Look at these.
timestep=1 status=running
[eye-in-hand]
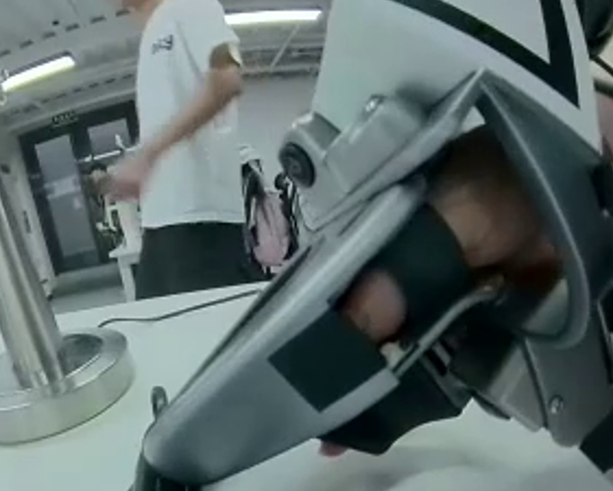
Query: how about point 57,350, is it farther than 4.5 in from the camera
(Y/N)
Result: Y.
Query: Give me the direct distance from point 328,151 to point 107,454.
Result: 7.2 in.
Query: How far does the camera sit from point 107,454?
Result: 5.3 in.
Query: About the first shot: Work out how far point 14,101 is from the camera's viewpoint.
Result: 118.3 in.
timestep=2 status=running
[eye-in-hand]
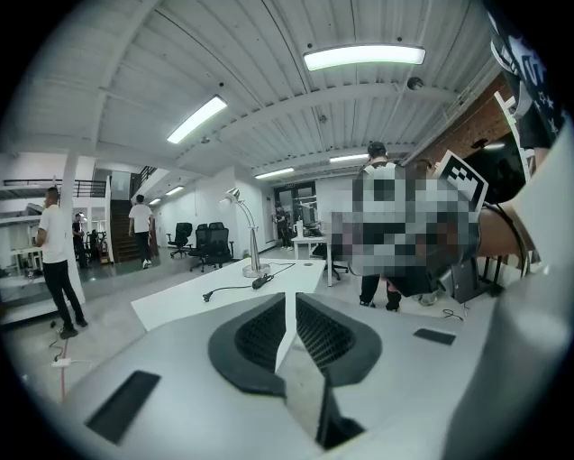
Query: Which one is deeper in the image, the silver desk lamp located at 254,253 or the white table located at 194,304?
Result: The silver desk lamp.
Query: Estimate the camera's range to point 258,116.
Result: 71.8 in.
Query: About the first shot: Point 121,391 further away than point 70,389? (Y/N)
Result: Y.
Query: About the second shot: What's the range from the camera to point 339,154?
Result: 129.6 in.
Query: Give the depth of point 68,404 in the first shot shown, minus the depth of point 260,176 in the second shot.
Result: -144.0 in.
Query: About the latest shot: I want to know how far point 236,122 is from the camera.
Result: 77.4 in.
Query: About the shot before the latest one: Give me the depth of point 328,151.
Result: 3.9 in.
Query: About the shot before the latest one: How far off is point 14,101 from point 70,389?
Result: 182.2 in.
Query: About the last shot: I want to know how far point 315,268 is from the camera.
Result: 28.4 in.
